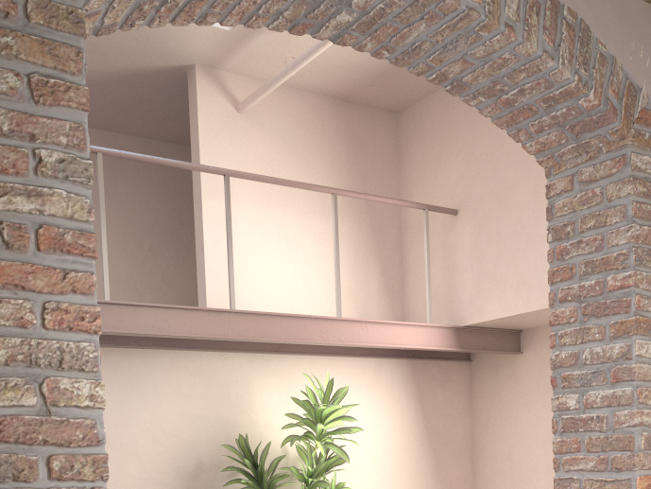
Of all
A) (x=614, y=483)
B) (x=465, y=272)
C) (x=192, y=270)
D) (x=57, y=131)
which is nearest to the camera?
(x=57, y=131)

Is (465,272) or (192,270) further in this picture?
(192,270)

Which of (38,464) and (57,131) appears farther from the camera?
(57,131)

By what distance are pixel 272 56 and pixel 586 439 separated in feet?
16.3

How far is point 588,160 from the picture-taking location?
10.3 feet

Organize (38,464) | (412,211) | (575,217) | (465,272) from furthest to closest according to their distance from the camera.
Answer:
1. (412,211)
2. (465,272)
3. (575,217)
4. (38,464)

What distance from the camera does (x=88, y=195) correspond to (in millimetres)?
2003

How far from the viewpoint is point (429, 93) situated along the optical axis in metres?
7.95

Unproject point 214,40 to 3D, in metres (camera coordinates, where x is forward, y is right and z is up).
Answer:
(7.05, -0.78, 1.42)

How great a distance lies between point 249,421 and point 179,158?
3.22 metres

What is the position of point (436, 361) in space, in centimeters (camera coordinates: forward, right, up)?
(792, 101, -104)

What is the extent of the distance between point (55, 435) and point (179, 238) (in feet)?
23.4

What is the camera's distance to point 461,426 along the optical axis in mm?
7925

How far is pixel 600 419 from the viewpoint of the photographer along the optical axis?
2.91 m

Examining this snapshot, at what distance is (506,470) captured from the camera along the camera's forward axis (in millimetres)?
7486

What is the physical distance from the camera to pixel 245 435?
679 cm

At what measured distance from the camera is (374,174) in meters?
8.11

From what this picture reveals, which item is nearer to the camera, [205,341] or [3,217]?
[3,217]

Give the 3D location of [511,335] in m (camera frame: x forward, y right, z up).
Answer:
(7.52, 1.63, -0.76)

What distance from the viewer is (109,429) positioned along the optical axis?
247 inches

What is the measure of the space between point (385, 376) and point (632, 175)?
4.84m

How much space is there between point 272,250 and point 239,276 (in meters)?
0.39

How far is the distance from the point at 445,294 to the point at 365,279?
2.51 feet
